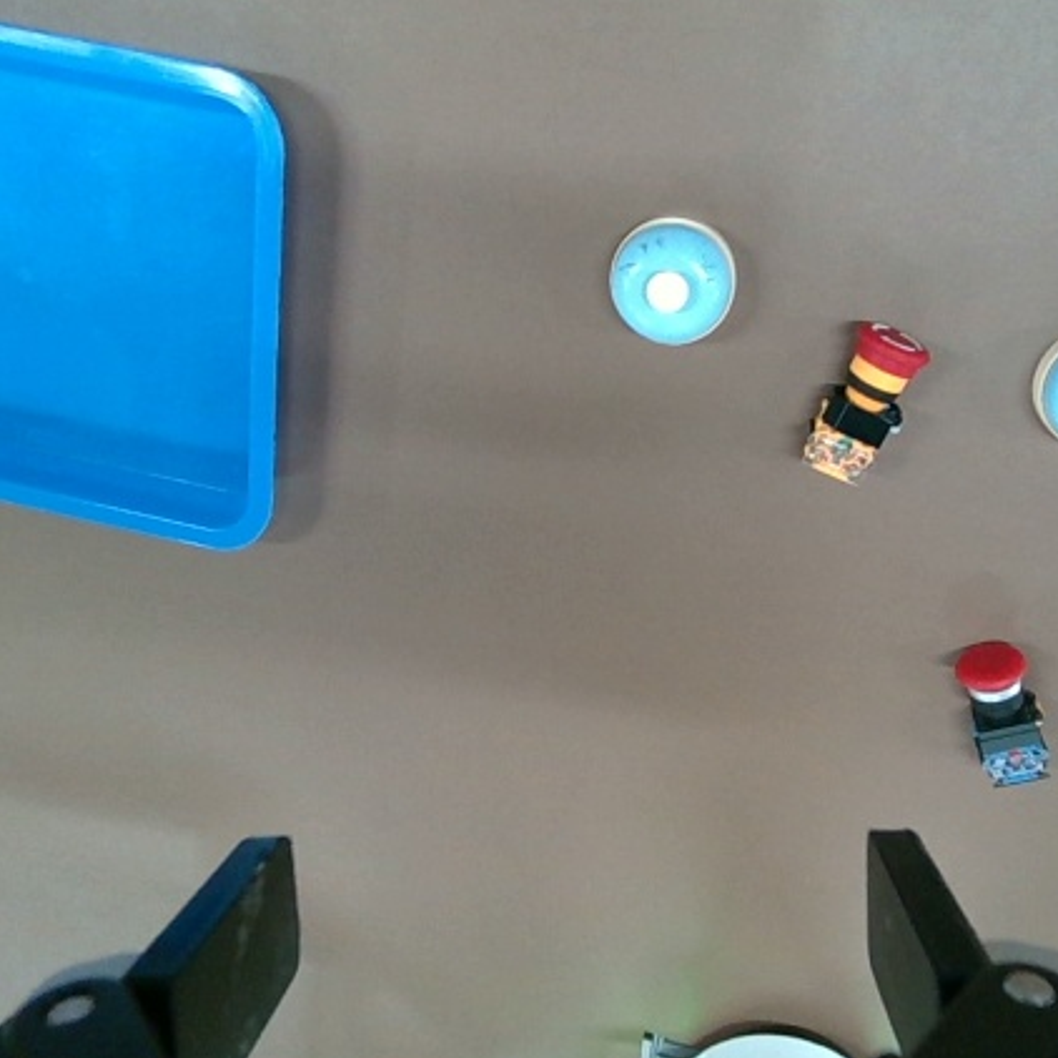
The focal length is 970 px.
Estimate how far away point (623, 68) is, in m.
0.47
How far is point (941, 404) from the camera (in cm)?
50.9
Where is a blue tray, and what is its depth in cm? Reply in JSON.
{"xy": [63, 204], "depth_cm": 53.1}
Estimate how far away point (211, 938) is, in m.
0.12
